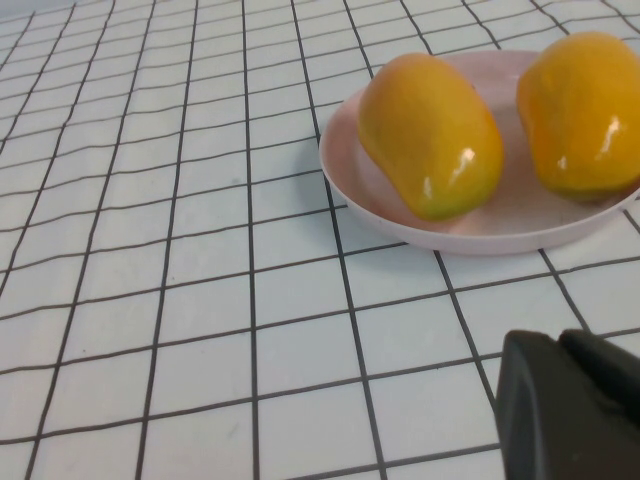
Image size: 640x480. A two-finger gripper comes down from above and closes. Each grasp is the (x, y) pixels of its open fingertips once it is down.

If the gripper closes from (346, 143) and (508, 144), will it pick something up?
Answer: Yes

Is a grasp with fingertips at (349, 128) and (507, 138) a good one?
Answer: Yes

